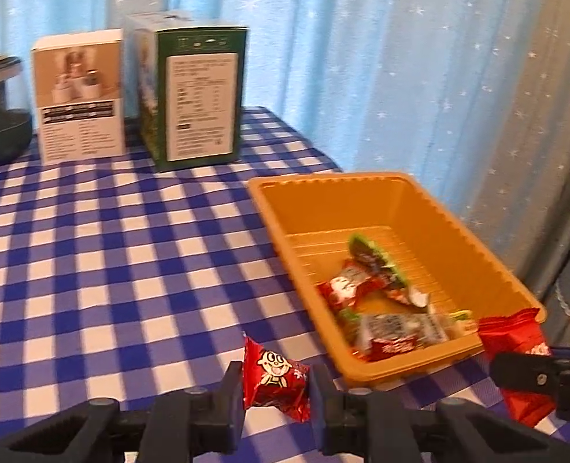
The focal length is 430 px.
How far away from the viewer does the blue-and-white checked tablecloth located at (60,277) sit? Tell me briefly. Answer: Somewhere near 39.6 cm.
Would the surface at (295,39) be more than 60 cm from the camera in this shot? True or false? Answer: True.
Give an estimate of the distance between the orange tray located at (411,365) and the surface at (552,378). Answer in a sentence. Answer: The distance is about 13.5 cm.
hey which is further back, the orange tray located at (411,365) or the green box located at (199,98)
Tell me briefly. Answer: The green box, by depth.
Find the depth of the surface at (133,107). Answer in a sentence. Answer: The depth is 71.5 cm.
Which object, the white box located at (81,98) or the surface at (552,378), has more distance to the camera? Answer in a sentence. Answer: The white box located at (81,98) lies farther out.
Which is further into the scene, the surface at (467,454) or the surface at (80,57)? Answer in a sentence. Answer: It's the surface at (80,57).
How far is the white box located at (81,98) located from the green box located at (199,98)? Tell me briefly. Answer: Best guess: 18.1 cm.
